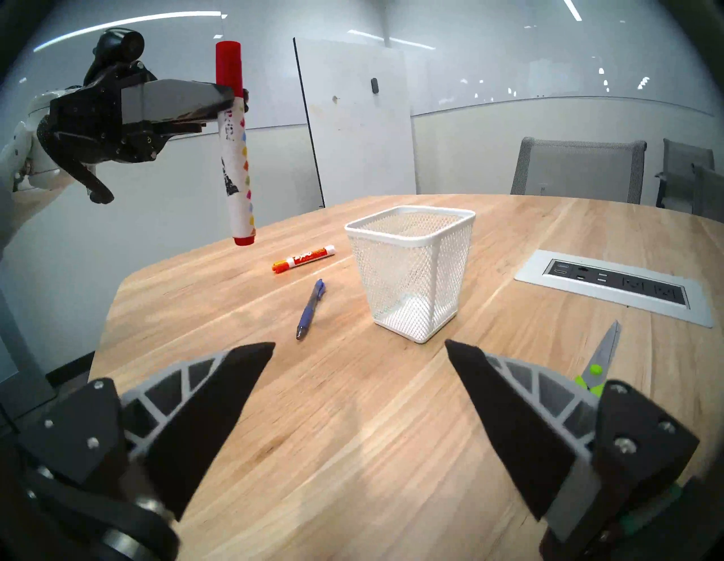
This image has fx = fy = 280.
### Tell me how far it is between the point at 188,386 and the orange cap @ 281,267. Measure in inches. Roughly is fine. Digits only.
17

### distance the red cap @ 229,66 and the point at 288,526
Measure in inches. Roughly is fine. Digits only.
11

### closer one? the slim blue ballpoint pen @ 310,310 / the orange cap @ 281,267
slim blue ballpoint pen

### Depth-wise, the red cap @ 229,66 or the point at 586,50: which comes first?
red cap @ 229,66

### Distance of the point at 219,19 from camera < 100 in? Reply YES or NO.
YES

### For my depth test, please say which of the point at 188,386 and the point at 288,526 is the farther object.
point at 288,526

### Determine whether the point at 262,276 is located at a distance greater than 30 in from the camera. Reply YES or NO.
NO

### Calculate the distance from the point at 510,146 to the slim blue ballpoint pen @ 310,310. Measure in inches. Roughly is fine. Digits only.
102

